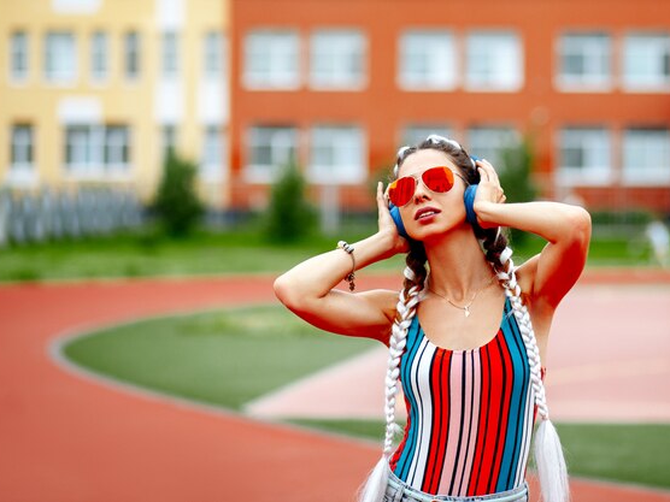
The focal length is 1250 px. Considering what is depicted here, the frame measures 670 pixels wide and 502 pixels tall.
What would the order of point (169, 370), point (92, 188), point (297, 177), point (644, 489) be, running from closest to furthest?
point (644, 489) → point (169, 370) → point (297, 177) → point (92, 188)

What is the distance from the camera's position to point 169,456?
27.1 feet

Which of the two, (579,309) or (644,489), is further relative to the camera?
(579,309)

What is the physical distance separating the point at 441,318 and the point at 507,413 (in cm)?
29

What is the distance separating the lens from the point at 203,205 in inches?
1487

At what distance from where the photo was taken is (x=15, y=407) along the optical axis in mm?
10385

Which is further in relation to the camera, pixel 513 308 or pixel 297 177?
pixel 297 177

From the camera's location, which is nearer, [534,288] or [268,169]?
[534,288]

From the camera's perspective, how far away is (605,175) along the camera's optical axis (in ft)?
149

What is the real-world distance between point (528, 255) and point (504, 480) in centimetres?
2723

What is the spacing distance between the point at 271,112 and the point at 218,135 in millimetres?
2677

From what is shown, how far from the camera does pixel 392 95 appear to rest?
4546cm

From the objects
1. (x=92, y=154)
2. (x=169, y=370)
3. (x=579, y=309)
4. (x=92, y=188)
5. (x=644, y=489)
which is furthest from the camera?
(x=92, y=154)

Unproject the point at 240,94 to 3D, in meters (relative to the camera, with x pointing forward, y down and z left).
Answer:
(45.89, -5.76, 3.48)

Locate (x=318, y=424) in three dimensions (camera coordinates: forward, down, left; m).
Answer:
(9.60, 1.34, 0.13)

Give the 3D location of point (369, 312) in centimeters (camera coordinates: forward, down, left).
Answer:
(336, 17, -9)

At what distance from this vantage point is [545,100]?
45190mm

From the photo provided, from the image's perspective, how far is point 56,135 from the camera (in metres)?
48.2

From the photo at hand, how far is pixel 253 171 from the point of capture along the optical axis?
46.1 metres

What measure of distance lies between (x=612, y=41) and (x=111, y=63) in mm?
18896

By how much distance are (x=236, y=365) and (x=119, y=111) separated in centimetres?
3609

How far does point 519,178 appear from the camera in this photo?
1287 inches

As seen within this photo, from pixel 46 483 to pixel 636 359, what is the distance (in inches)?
318
